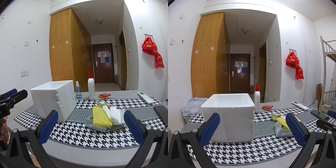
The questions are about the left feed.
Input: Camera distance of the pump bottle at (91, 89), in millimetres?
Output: 513 mm.
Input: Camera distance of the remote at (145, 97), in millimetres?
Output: 389 mm.
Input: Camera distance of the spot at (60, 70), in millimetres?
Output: 1687 mm.
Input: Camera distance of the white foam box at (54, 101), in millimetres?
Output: 299 mm.
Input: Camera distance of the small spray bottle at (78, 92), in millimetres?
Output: 579 mm.
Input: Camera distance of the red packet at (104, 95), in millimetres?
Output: 520 mm.
